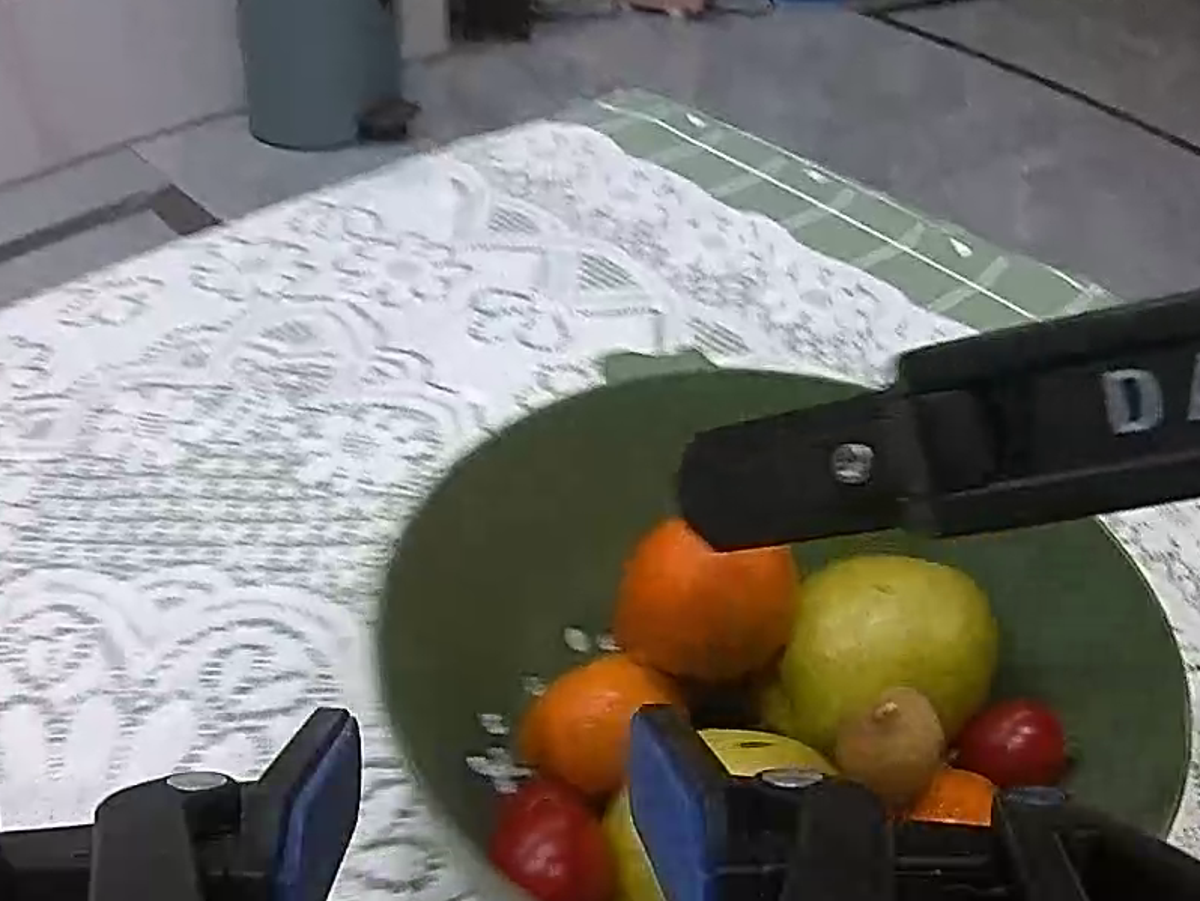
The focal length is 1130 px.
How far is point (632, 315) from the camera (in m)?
0.50
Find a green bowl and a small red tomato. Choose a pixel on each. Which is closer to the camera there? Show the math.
Green bowl: pixel (506, 564), depth ≈ 30.8 cm
Small red tomato: pixel (548, 850), depth ≈ 23.7 cm
Compare the depths: 23.7 < 30.8
Closer to the camera: small red tomato
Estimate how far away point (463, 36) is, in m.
2.02
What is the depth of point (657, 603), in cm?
27.4
